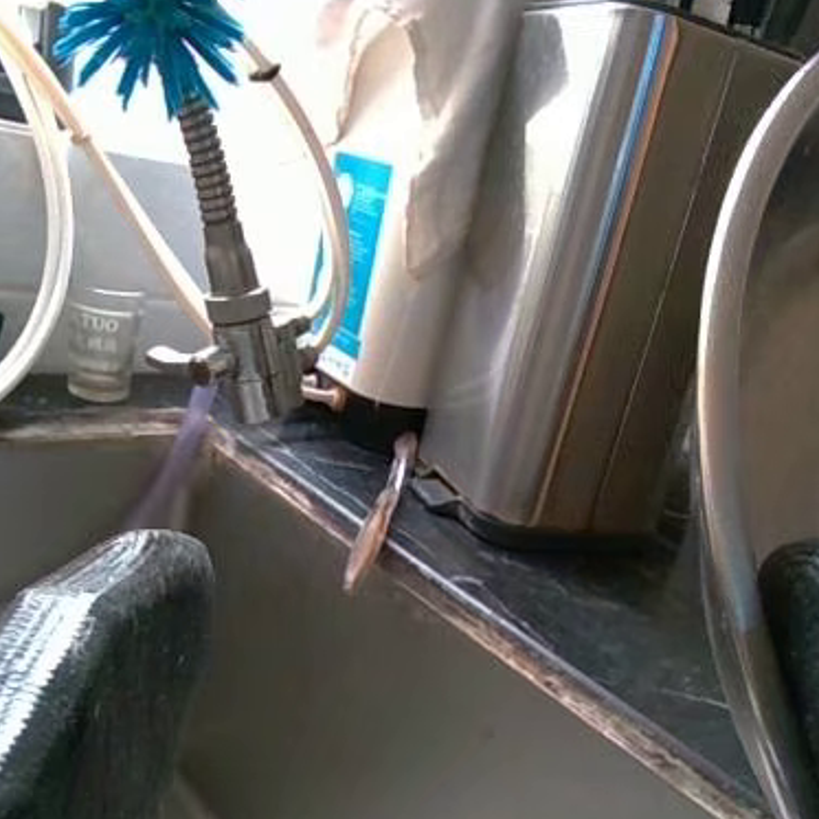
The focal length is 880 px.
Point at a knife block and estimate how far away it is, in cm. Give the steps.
Location: (576, 277)
Endpoints: (508, 534), (669, 11)
Size in pixels = √((669 - 508)² + (534 - 11)²) = 547 px
True size ≈ 23.1 cm
Distance = focal length · true size / size in pixels = 880 · 23.1 / 547 = 37.2 cm
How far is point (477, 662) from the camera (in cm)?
35.3
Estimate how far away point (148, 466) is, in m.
0.481
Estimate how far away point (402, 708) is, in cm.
38.6
